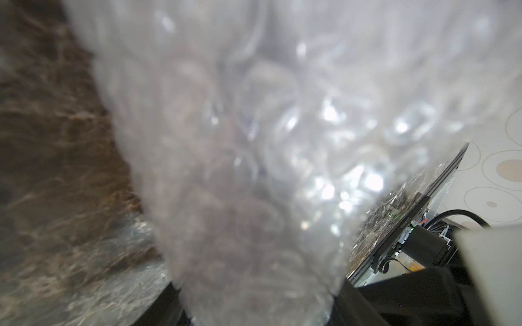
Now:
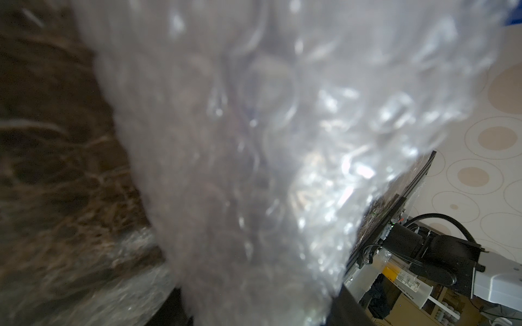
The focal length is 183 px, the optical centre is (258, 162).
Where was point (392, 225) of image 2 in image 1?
[412, 228]
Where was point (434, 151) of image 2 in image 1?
[466, 143]
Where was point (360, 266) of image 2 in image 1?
[375, 272]
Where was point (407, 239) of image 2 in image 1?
[430, 244]
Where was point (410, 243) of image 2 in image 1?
[433, 248]
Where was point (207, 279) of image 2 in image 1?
moved
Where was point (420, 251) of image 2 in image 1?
[444, 258]
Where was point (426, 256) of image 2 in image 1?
[451, 264]
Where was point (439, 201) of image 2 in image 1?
[473, 198]
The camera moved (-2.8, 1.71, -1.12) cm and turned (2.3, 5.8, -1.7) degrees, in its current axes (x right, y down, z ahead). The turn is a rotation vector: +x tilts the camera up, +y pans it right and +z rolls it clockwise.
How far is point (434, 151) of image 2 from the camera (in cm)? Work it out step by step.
Match in image 1: (466, 143)
Lens distortion: small
With the camera's turn undone = (466, 143) rotated by (-2.3, -5.8, 1.7) degrees = (428, 157)
Disparity in x = 428 - 434 = -6 px, too small to triangulate
Depth ~ 54.2 cm
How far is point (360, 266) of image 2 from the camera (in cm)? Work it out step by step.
Match in image 1: (375, 272)
Lens distortion: small, but non-square pixels can throw off triangulation
Depth ~ 40.4 cm
